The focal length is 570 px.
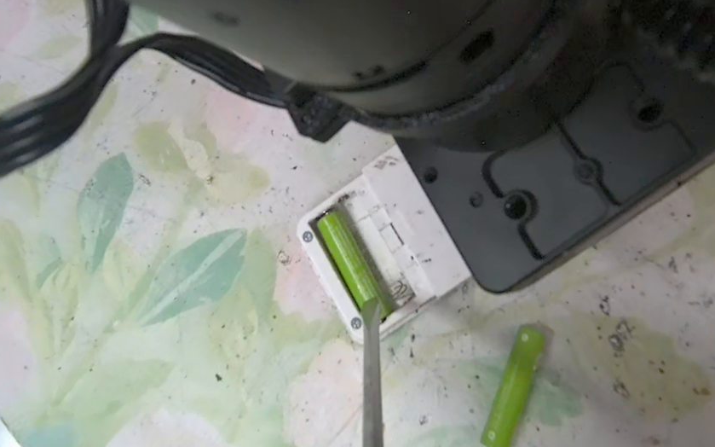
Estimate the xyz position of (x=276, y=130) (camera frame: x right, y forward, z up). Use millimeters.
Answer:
(-35, 251, 39)

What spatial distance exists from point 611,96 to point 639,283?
0.417 feet

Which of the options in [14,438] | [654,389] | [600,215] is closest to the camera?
[600,215]

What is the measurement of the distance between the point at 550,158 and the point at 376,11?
2.83 inches

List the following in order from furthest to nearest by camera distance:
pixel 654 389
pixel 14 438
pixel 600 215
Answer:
pixel 14 438 → pixel 654 389 → pixel 600 215

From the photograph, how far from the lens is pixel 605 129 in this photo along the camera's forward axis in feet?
0.384

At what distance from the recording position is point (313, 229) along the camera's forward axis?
228mm

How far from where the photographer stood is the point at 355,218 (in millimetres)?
224

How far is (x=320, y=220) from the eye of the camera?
0.225 metres

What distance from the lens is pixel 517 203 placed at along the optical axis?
0.128 meters

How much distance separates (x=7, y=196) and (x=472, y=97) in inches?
9.58

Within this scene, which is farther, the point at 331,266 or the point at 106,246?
the point at 106,246

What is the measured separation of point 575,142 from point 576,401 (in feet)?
0.421

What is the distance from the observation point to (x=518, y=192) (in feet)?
0.412

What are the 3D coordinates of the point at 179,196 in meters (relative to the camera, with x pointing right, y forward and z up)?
(-0.076, 0.251, 0.012)

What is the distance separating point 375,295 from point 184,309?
8.2 cm

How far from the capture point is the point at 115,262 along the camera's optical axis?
24.9cm

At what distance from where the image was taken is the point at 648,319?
21.8 cm

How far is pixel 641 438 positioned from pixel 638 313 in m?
0.042

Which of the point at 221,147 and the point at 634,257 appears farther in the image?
the point at 221,147

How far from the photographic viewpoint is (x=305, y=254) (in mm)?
238

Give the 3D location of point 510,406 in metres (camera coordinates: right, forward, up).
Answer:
(0.056, 0.210, -0.061)
